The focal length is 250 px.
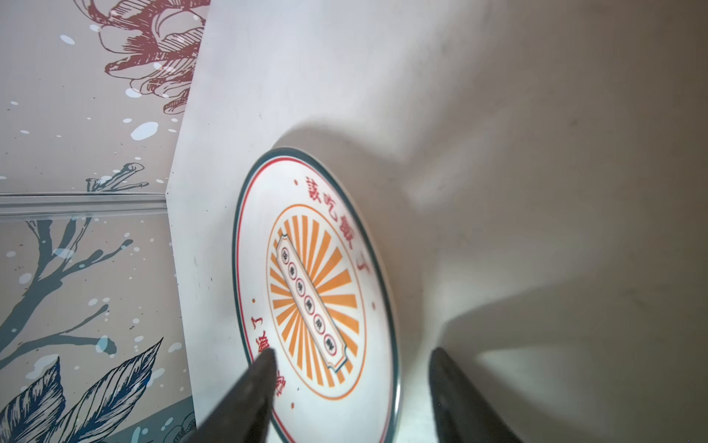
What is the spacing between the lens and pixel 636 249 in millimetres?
59

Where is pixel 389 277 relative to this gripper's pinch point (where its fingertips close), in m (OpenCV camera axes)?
(0.018, -0.025, 0.020)

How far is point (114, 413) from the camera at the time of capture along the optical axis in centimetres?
51.3

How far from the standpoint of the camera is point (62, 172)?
480 mm

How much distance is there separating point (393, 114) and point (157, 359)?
0.755 metres

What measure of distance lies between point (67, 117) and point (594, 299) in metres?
0.612

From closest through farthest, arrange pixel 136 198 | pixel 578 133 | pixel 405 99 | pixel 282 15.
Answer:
1. pixel 578 133
2. pixel 405 99
3. pixel 282 15
4. pixel 136 198

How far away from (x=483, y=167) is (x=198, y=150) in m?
0.387

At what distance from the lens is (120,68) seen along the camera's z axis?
33.1 cm

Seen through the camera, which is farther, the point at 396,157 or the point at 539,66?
the point at 396,157

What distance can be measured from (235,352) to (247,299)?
0.398 feet

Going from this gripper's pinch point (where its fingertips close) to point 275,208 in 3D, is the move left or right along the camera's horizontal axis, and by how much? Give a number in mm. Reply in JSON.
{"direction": "left", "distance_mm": 53}

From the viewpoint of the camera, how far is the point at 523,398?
0.078 meters

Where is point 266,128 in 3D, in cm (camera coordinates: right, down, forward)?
(-6.7, -6.6, 19.4)

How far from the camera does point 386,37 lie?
10.6cm

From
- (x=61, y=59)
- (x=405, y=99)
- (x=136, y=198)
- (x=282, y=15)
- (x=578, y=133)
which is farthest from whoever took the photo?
(x=136, y=198)

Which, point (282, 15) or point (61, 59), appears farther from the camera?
point (61, 59)

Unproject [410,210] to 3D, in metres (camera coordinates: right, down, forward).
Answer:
(0.024, -0.003, 0.104)

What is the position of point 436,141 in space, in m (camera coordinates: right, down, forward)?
(0.031, -0.027, 0.093)

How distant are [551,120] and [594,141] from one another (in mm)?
11

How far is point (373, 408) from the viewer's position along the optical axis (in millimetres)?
120

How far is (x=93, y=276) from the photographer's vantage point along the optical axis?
21.73 inches

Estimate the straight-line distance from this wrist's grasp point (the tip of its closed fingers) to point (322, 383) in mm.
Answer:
74

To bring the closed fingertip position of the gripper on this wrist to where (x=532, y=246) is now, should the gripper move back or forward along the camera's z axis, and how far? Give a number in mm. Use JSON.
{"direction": "back", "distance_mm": 20}

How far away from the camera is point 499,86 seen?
0.077 meters

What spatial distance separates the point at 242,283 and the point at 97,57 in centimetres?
34.5

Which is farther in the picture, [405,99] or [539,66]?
[405,99]
